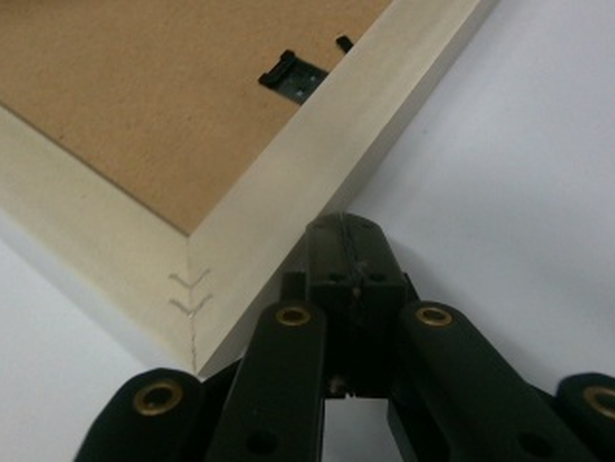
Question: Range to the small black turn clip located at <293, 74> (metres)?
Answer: Roughly 0.160 metres.

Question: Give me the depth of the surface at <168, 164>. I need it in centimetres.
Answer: Roughly 14.6 centimetres.

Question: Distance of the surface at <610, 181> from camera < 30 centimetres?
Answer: Yes.

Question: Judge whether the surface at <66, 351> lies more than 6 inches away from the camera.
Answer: No.

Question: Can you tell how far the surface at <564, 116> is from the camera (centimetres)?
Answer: Roughly 13.3 centimetres.

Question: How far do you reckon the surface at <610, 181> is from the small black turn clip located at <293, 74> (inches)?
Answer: Roughly 4.4 inches.

